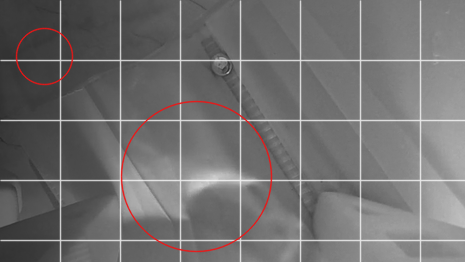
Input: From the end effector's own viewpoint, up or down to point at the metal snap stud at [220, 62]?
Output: up
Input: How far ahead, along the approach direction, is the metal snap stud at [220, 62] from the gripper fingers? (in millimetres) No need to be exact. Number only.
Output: 25
